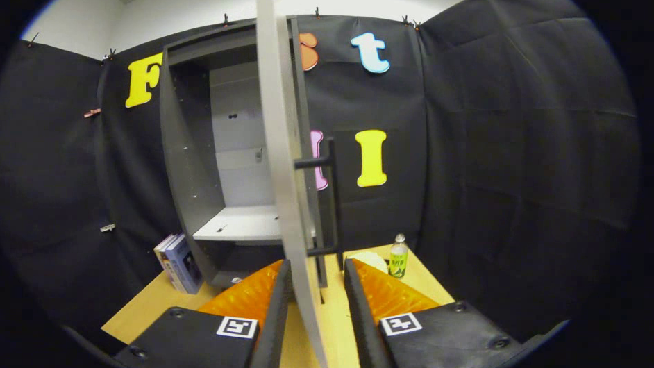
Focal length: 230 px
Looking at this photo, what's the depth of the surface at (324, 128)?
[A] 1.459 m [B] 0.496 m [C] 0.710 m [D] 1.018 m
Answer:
[D]
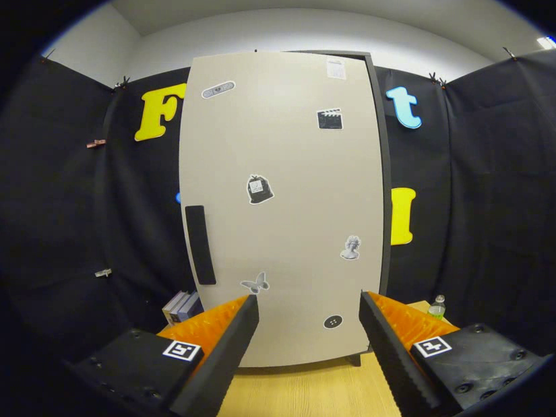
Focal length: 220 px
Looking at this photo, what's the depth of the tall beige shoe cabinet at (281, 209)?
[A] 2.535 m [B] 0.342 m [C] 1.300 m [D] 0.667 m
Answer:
[B]
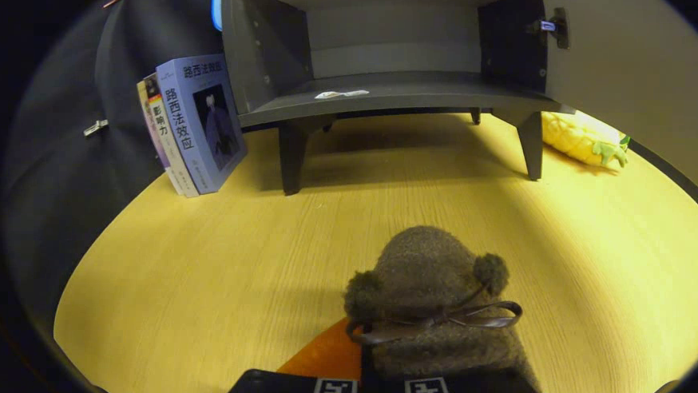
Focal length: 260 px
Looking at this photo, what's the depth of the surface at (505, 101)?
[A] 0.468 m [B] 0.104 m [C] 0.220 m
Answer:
[C]
